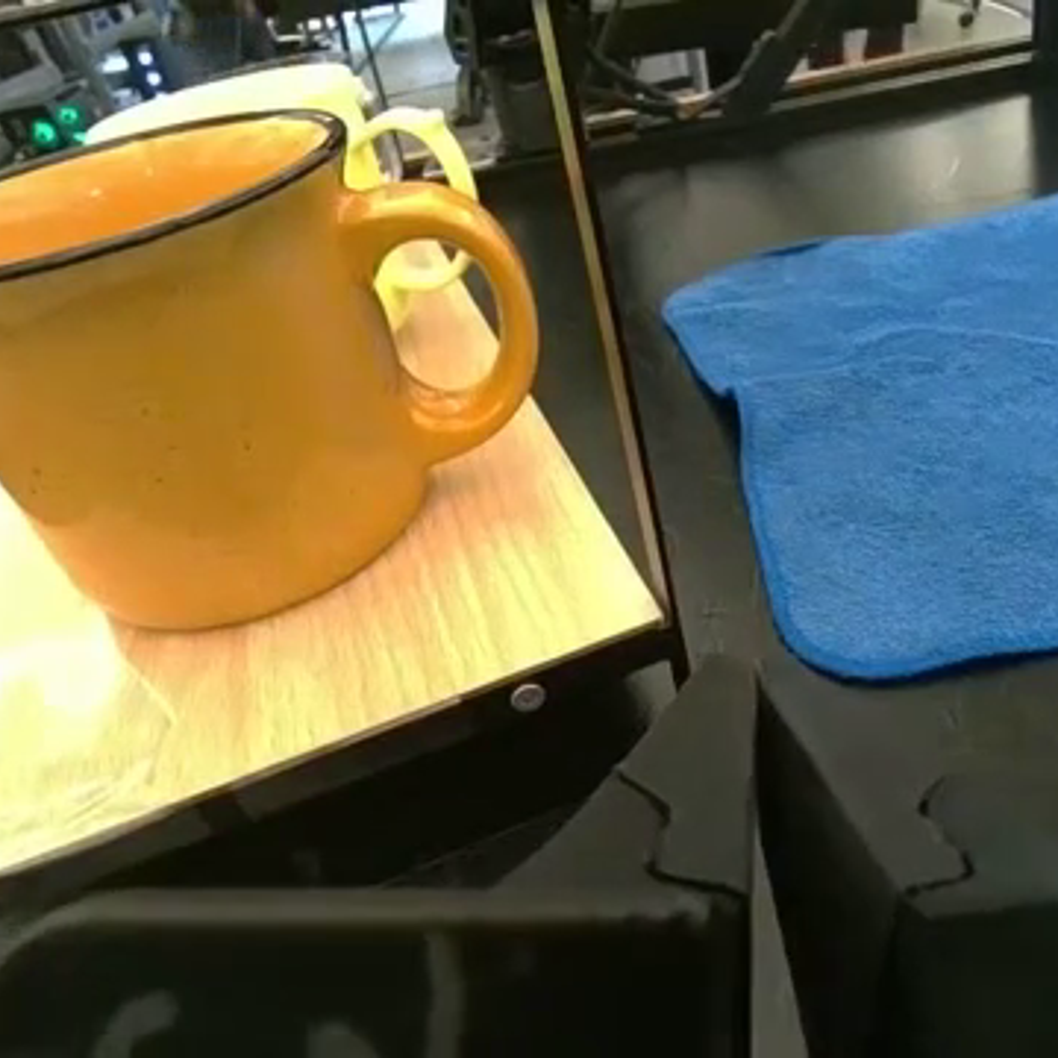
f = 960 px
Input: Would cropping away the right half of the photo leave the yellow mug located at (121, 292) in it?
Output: yes
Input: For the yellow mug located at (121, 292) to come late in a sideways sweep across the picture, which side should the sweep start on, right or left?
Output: right
